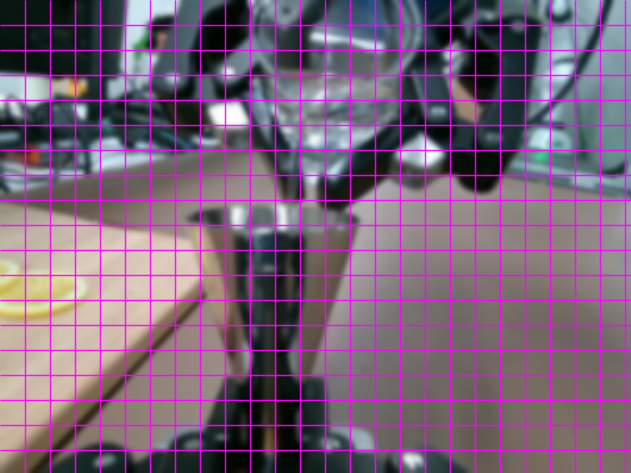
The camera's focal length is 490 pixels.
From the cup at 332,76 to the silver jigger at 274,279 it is 4.2 inches.
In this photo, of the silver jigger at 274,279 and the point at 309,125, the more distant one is the point at 309,125.
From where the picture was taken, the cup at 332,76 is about 7.3 inches away.
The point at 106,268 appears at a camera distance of 14.1 inches.
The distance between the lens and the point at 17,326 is 10.7 inches.
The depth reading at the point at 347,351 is 13.4 inches.
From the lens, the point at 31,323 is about 10.9 inches away.
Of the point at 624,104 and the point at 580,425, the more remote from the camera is the point at 624,104.
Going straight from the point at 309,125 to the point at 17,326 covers 8.2 inches.
